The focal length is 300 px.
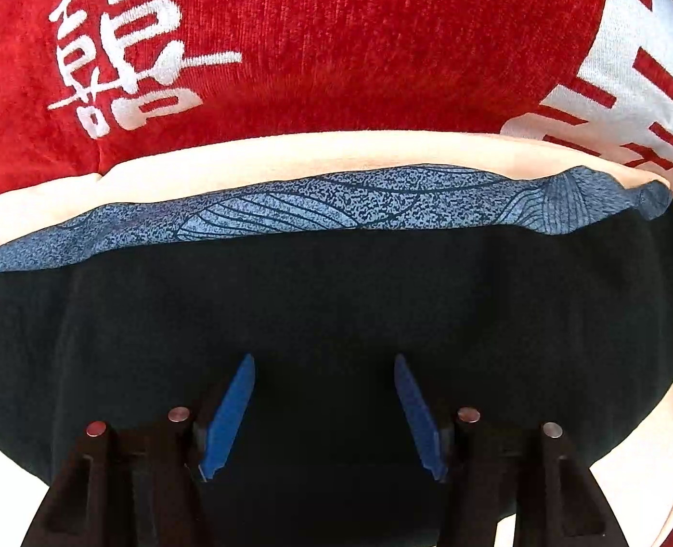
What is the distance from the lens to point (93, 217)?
13.9cm

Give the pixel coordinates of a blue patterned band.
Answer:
(322,206)

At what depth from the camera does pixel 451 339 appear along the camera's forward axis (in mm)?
122

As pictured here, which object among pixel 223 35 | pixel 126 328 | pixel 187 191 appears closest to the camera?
pixel 223 35

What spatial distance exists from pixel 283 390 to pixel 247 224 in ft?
0.258

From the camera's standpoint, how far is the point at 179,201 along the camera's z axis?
0.140 m

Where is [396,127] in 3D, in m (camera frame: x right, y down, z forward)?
(0.037, -0.088, 0.162)

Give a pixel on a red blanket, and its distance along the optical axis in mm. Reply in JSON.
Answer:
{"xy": [322, 47], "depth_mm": 111}

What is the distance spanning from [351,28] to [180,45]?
0.084m

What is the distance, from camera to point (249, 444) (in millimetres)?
106

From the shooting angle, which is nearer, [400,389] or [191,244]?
[400,389]

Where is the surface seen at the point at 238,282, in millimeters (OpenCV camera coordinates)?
(-45, 4, 131)

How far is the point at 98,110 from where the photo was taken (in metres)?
0.127

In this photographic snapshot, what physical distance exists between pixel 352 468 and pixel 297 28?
0.193 meters

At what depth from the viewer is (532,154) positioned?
159mm

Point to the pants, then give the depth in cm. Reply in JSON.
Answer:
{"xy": [322, 307], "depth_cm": 12.7}

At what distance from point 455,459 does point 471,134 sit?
176 millimetres

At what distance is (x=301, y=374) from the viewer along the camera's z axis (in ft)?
0.387

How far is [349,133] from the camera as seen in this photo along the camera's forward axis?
15.7 centimetres

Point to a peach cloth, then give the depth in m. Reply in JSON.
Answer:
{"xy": [274, 163], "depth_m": 0.154}
